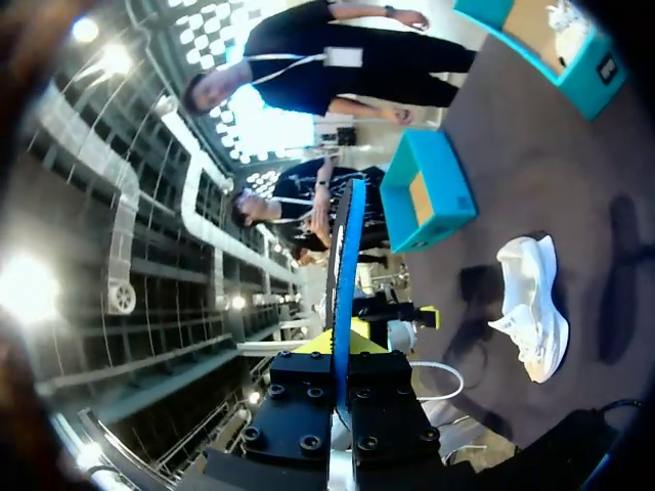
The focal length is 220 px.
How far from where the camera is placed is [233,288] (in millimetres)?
6134

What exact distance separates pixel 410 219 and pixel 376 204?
0.950 feet

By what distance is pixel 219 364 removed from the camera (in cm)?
447.8

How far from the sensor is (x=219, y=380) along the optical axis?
4.48 metres

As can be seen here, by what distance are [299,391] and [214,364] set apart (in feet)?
20.15

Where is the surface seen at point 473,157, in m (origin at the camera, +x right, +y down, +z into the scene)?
(0.350, -0.252, 0.457)

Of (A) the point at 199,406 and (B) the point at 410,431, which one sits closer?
(B) the point at 410,431

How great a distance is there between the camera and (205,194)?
16.661ft

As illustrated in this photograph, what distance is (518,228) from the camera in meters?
0.35

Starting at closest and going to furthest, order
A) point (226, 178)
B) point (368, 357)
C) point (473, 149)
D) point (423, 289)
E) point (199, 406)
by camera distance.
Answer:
point (368, 357) → point (473, 149) → point (423, 289) → point (199, 406) → point (226, 178)

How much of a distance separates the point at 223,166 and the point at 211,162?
856 mm

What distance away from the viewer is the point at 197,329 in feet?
14.62

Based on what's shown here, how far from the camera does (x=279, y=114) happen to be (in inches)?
55.97

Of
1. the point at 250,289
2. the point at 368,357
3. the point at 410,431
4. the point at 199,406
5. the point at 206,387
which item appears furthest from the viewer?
the point at 250,289

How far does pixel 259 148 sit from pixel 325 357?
191.3 centimetres

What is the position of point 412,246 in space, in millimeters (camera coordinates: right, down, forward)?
(253, -20, 740)

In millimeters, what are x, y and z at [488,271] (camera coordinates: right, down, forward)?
(380, 52, 464)

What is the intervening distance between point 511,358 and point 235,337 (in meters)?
7.10

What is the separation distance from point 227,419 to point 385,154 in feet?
24.07

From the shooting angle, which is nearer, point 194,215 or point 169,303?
point 169,303

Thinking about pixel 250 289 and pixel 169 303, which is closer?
pixel 169 303

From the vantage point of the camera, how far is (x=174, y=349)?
3477 millimetres

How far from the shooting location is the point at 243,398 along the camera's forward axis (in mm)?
5055
